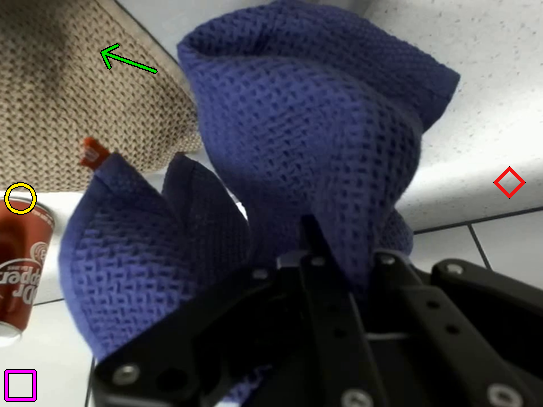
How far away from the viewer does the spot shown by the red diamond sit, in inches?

14.6

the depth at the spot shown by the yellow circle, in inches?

12.9

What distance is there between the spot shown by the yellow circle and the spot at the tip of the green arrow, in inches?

6.7

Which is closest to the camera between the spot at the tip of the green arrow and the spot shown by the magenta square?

spot at the tip of the green arrow

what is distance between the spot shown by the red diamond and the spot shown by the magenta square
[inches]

21.5

